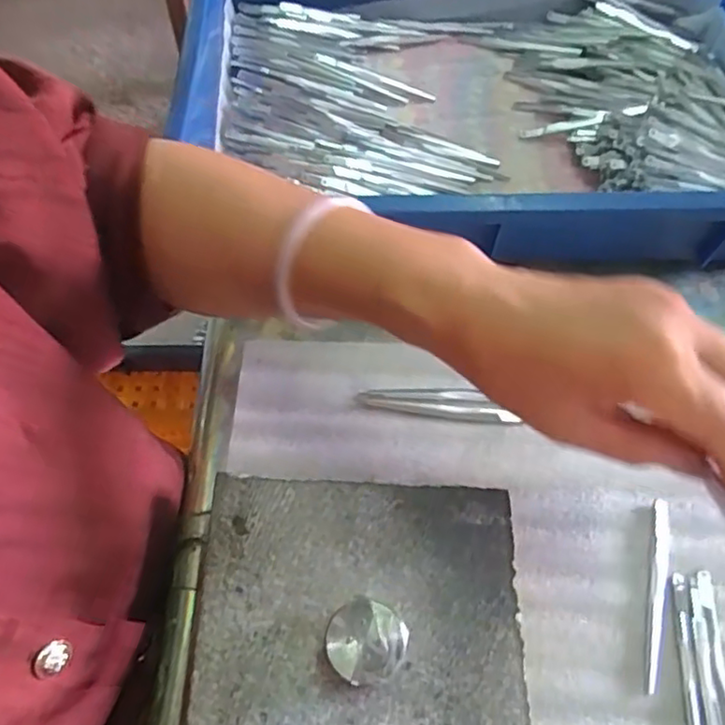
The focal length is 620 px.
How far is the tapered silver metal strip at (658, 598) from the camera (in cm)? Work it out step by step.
Edge pixels: (662, 499), (653, 696)
Actual span: about 10.8 cm
Span in the image = sqrt((662 - 653)^2 + (696 - 499)^2) = 197 px
Depth = focal length * actual span / span in the image = 620 * 10.8 / 197 = 34.0 cm
